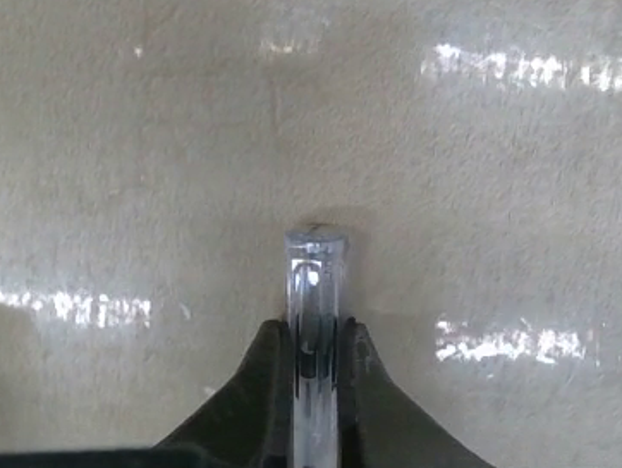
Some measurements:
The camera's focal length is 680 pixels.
1. Which is the closer of the two, pixel (557, 26) or pixel (43, 424)? Reply in plain English.
Should be pixel (557, 26).
2. Estimate the camera's range to pixel (191, 140). Reply in plain English.
Maybe 145 mm.
3. What's the camera depth reading for pixel (454, 16)? Reply in plain English.
That's 137 mm.
4. Distance of pixel (157, 40) from the lens? Reply in plain English.
Somewhere near 141 mm.
5. Next, the distance between pixel (191, 140) and pixel (454, 16). Reply in plain English.
About 60 mm, straight-line.
6. What's the range from the camera to pixel (351, 2)? Reply in plain English.
Looks like 138 mm.
7. Tell me how far into the scene pixel (335, 224) sits, measured from the camera. Reply in plain English.
I'd estimate 147 mm.
8. Now find how far pixel (157, 40) is from pixel (335, 224). Reply in plain English.
Estimated: 53 mm.
